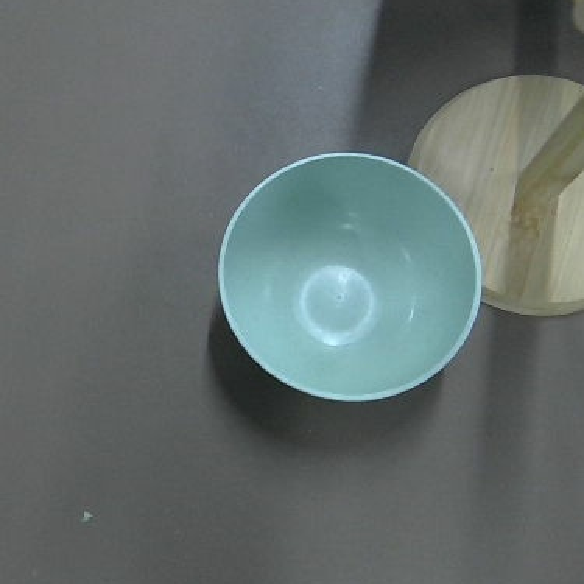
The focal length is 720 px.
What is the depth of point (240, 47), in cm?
47.5
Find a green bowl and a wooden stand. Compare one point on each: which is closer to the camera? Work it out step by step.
Green bowl: at (351, 262), depth: about 42.1 cm
Wooden stand: at (547, 162), depth: about 38.0 cm
Depths: 38.0 < 42.1
Closer: wooden stand
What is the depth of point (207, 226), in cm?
44.4
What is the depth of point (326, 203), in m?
0.410
